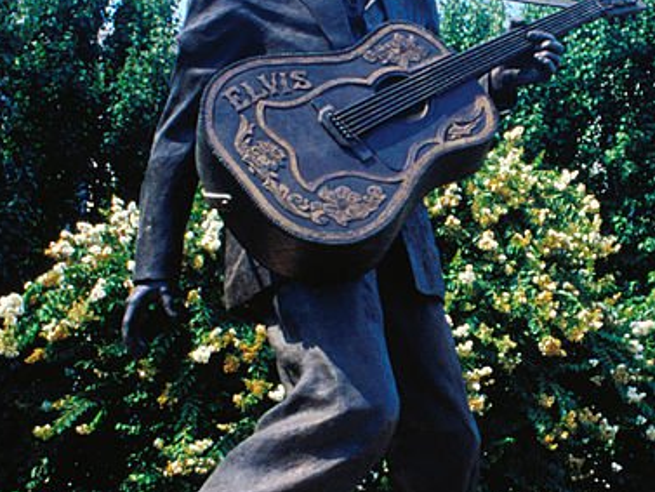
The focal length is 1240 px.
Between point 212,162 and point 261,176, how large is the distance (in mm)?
160

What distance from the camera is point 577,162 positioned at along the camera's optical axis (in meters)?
17.8

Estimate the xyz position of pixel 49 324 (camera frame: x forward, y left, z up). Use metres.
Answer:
(13.23, 2.75, -0.79)

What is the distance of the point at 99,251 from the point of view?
1295cm

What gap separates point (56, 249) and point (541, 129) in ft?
24.7

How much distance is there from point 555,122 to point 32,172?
7.14 meters

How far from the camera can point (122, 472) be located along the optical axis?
14.2m

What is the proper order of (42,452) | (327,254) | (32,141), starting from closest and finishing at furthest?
(327,254), (42,452), (32,141)

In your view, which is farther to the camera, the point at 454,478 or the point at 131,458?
the point at 131,458

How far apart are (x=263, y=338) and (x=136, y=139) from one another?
617 cm

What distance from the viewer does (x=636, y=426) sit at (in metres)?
13.9

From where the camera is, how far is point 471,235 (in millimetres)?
13022

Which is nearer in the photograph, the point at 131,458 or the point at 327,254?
the point at 327,254

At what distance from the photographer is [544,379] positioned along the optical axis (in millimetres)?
12503

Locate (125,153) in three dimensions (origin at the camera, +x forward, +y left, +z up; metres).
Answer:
(17.68, 2.69, 1.26)

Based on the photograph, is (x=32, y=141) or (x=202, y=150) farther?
(x=32, y=141)

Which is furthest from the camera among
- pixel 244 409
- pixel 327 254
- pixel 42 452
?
pixel 42 452

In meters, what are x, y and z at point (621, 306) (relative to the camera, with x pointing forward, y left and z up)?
(14.73, -3.54, -0.74)

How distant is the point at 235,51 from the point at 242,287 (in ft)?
2.68

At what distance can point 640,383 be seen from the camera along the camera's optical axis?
44.6 ft

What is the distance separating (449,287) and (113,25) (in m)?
8.24

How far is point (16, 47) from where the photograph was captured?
17.0 metres

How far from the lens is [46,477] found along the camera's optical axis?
14059mm
